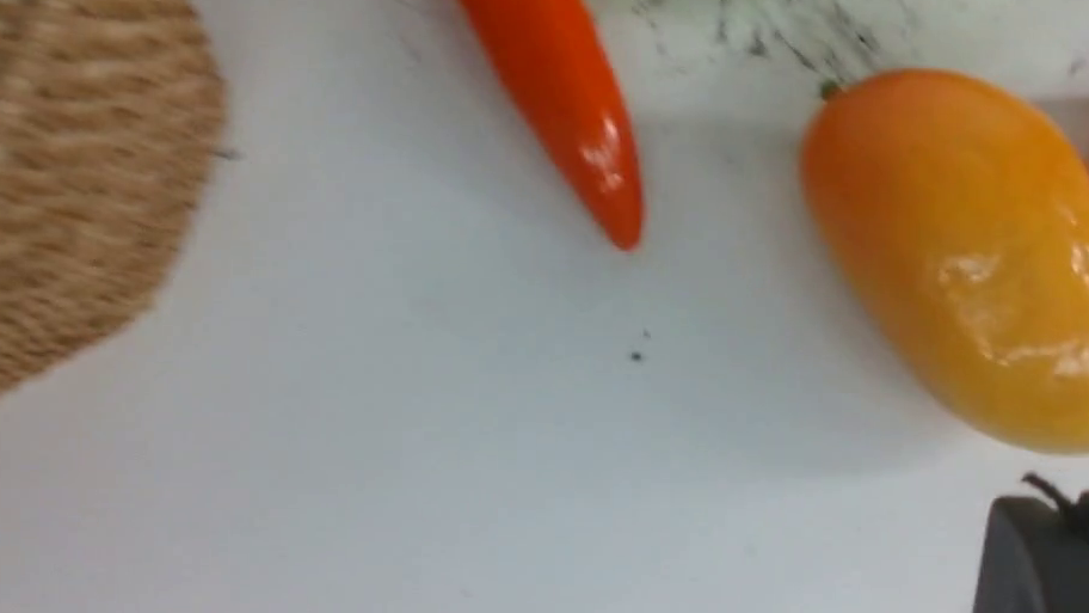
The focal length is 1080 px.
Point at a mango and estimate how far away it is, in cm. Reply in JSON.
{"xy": [990, 257], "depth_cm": 24.7}
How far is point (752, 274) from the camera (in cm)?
31.4
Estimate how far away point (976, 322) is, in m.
0.249
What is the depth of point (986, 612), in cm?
11.3
